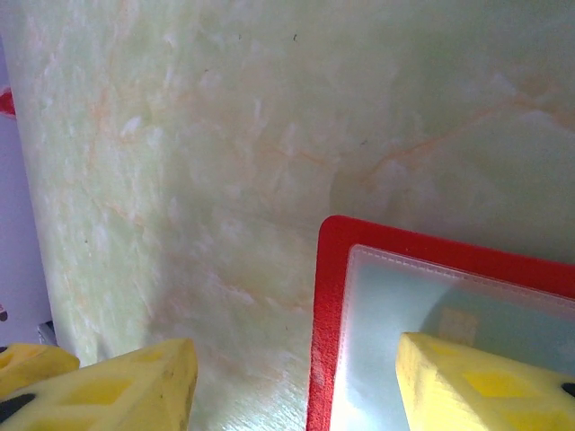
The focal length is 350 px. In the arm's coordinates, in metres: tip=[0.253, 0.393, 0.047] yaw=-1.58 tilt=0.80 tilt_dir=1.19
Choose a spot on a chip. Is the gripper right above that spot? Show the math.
Chip: at (458, 323)
Spot straight below the gripper: (349, 321)
Offset right in the image: about 0.032 m
Offset up in the image: about 0.009 m
Image right, in the arm's axes = (cos(yaw), sin(yaw)) = (cos(-1.58), sin(-1.58)) = (-0.009, -1.000)
Image up, in the arm's axes = (-sin(yaw), cos(yaw)) = (1.000, -0.009)
Move = offset right * image right + offset up * image up = 0.032 * (-0.009, -1.000) + 0.009 * (1.000, -0.009) = (0.009, -0.032) m
Target = tip + move = (0.253, 0.393) + (0.009, -0.032) = (0.262, 0.361) m
Length of the move = sqrt(0.009^2 + (-0.032)^2) = 0.033 m
Lined up (within 0.02 m)? 0.033 >= 0.02, so no
